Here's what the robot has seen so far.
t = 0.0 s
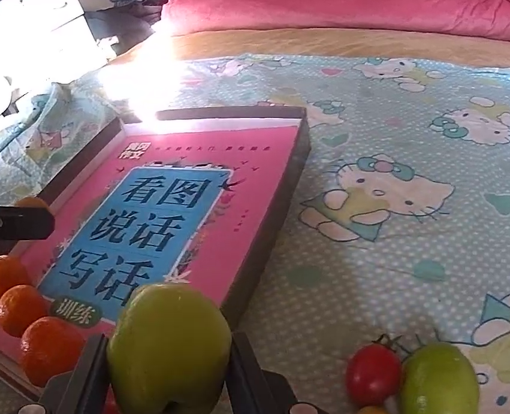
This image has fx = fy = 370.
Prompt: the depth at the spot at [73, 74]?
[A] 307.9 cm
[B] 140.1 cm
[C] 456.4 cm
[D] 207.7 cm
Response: [B]

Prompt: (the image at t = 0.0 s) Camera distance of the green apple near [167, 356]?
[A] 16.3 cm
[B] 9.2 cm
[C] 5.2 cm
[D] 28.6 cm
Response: [B]

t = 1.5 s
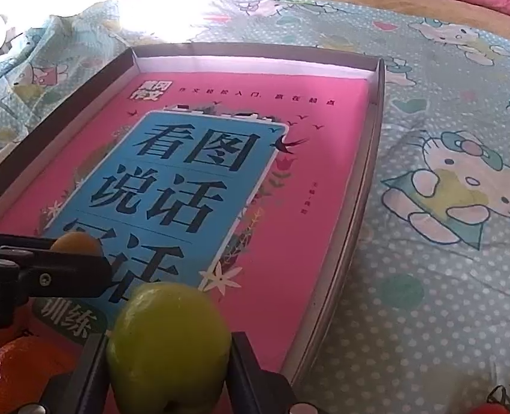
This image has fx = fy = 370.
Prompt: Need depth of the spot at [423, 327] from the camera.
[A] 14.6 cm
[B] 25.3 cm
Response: [A]

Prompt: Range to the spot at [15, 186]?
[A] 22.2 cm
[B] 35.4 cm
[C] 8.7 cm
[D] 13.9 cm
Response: [A]

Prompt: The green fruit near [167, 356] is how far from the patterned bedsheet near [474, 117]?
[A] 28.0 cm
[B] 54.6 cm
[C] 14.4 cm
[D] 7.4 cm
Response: [A]

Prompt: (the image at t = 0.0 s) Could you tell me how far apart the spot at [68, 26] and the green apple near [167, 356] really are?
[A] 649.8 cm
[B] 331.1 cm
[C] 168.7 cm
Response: [C]

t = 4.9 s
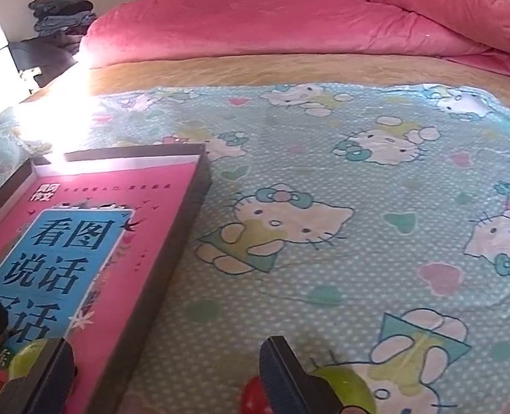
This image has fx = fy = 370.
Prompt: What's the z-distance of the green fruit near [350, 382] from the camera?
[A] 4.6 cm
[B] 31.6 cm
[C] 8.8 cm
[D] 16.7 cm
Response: [D]

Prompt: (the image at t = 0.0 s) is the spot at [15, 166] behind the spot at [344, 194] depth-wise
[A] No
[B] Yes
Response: [B]

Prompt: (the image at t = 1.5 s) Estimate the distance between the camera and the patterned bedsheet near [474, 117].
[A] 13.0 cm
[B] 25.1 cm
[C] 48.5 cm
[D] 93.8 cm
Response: [B]

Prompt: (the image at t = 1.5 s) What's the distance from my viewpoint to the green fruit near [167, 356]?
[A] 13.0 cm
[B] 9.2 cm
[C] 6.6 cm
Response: [B]

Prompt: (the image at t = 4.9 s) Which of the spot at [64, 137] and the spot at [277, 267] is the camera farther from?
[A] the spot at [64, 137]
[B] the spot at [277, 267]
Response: [A]

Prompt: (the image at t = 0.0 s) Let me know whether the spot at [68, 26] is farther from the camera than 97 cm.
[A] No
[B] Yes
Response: [B]

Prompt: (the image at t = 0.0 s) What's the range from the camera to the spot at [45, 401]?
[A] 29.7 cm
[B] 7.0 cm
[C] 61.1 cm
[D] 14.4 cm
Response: [B]

